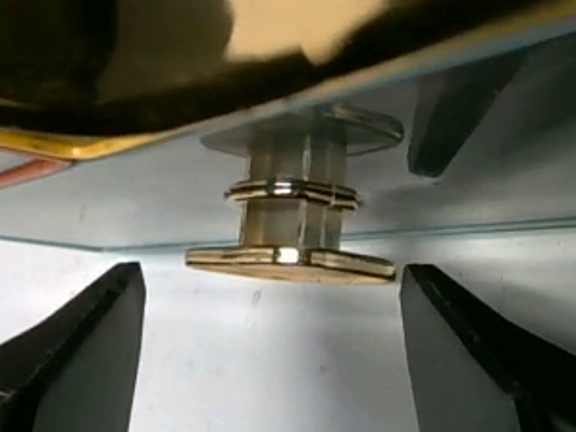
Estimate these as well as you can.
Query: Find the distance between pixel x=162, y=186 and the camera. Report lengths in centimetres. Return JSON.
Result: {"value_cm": 13.3}
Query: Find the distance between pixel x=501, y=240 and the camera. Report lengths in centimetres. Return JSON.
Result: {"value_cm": 15.3}
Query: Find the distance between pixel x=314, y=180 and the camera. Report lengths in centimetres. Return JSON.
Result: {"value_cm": 10.9}
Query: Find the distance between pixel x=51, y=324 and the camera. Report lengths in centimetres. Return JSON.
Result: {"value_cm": 11.5}
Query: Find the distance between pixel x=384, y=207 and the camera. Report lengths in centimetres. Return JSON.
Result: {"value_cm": 14.0}
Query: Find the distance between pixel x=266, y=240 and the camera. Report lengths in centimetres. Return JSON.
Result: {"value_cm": 11.3}
